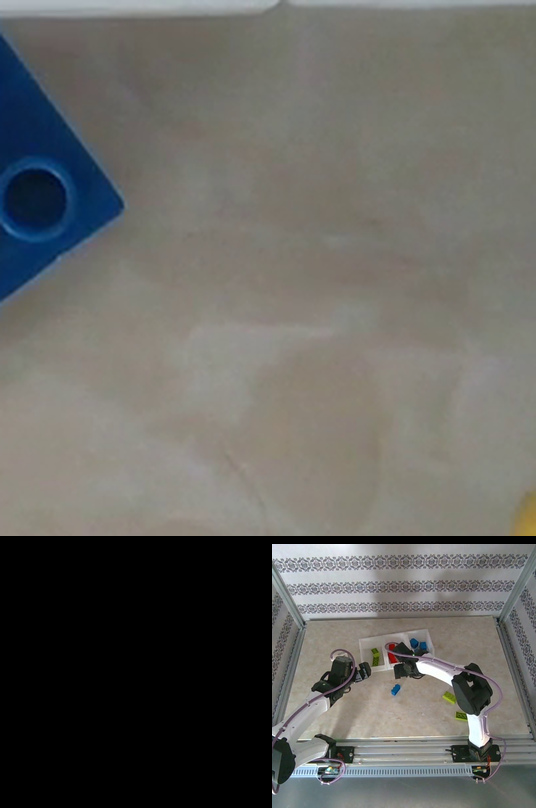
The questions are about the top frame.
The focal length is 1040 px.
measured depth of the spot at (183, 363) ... 15 centimetres
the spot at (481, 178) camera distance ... 15 centimetres
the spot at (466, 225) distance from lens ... 15 centimetres
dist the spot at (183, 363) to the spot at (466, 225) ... 4 centimetres
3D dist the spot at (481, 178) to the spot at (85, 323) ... 6 centimetres
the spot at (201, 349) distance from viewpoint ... 15 centimetres
